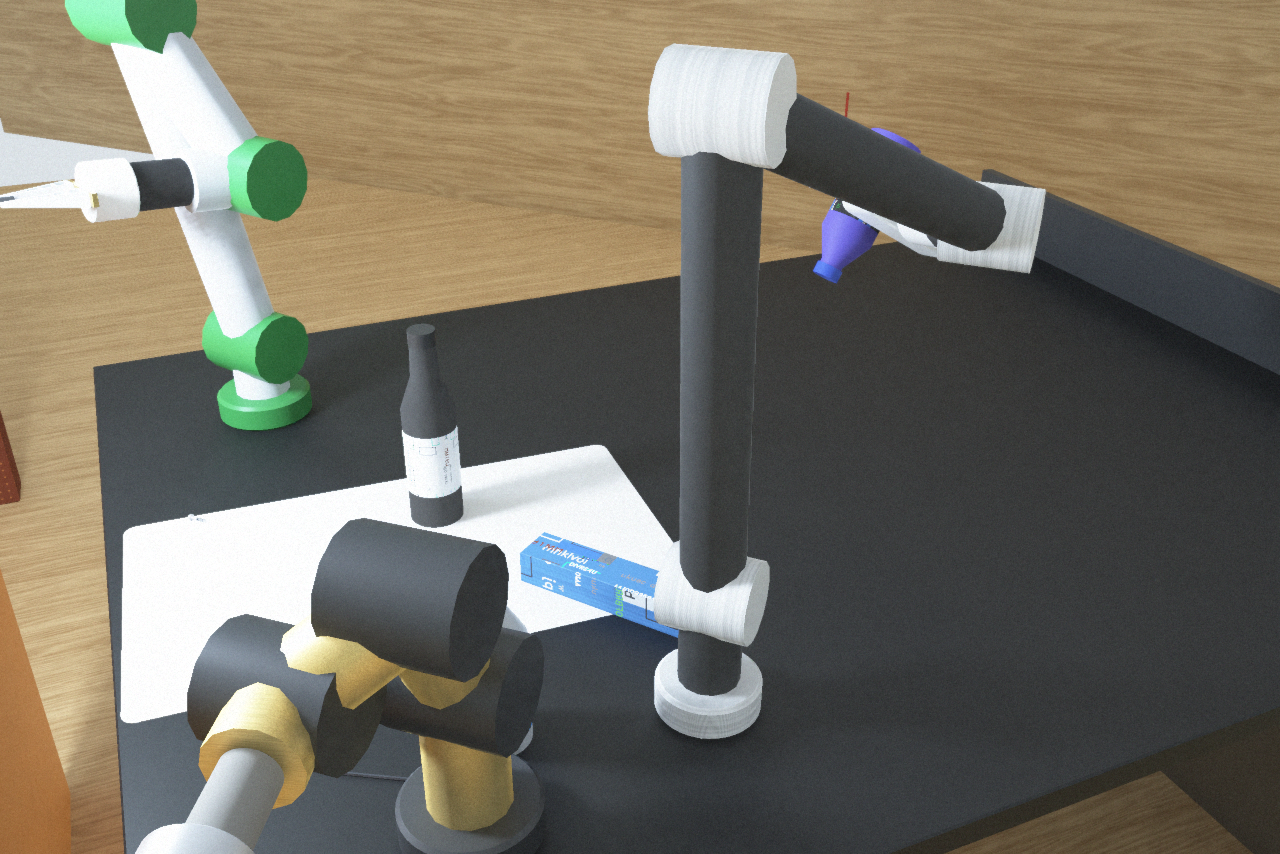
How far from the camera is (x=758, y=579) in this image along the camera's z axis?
0.985m

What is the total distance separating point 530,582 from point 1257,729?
70.9 cm

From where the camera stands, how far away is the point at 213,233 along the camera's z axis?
4.529ft

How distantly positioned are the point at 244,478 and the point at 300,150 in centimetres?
400.4

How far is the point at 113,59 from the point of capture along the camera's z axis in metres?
5.268

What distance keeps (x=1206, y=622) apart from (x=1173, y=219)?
300.4 cm

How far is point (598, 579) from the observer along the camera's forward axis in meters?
1.175

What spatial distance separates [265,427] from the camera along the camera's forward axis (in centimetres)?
151.1

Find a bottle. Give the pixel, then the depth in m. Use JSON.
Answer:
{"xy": [430, 436], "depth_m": 1.265}

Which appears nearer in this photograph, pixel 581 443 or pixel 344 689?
pixel 344 689

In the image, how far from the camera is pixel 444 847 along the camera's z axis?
2.888 feet

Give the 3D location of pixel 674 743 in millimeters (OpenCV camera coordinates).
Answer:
(30, 278, 1026)

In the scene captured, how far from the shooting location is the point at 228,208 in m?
1.324

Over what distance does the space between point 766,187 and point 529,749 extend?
139.29 inches

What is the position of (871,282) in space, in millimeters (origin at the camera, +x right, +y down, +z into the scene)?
(393, -246, 1988)

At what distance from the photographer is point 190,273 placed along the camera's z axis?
411.1cm

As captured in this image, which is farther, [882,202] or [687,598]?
[687,598]

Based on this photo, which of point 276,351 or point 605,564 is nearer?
point 605,564

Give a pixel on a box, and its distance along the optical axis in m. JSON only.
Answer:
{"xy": [593, 578], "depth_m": 1.177}
